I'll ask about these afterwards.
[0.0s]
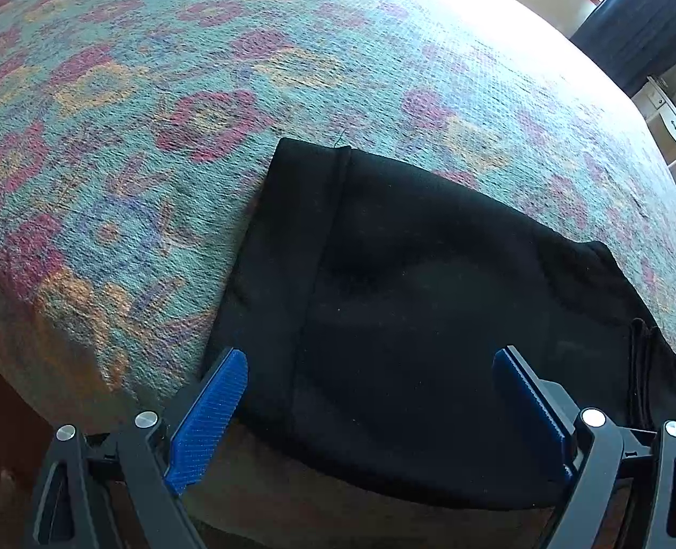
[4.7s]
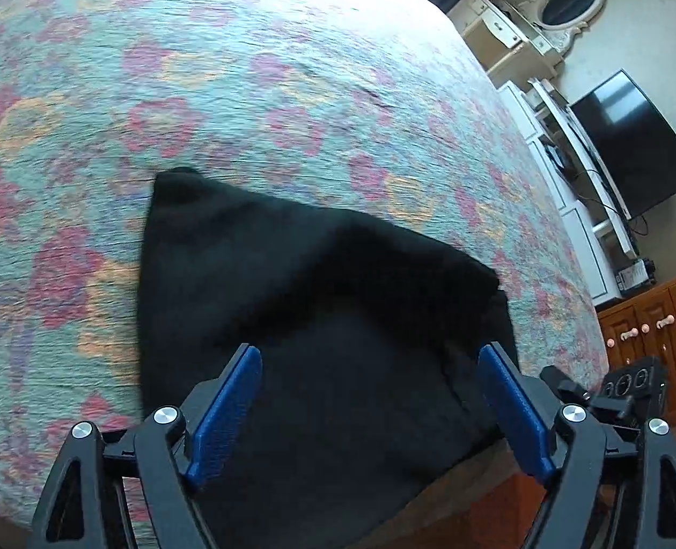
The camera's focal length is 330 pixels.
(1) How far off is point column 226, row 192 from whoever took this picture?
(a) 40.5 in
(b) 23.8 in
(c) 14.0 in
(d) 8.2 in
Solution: (d) 8.2 in
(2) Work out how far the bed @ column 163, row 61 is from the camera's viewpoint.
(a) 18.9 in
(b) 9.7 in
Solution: (b) 9.7 in
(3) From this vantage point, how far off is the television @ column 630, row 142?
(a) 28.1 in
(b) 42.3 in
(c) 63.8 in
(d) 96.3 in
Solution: (b) 42.3 in
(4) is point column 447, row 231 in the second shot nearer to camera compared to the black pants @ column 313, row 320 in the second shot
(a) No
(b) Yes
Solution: (a) No
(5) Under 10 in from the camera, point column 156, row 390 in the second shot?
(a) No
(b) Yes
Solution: (b) Yes
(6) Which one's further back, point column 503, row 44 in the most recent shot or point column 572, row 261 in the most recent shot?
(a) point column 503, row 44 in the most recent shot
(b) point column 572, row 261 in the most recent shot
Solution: (a) point column 503, row 44 in the most recent shot
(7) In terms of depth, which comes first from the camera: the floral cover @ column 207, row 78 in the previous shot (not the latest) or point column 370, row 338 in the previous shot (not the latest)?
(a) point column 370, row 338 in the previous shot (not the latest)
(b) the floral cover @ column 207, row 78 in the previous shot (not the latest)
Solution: (a) point column 370, row 338 in the previous shot (not the latest)
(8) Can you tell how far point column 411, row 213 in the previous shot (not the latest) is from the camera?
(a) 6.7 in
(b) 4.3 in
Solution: (a) 6.7 in
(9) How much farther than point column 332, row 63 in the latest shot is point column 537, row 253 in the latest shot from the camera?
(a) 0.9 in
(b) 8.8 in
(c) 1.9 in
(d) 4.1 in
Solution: (d) 4.1 in
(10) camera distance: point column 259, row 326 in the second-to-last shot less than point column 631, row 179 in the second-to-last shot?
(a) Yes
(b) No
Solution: (a) Yes
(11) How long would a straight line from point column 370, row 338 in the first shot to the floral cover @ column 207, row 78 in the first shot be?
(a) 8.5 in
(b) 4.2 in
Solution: (a) 8.5 in
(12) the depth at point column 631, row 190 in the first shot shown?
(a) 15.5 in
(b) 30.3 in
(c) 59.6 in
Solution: (a) 15.5 in
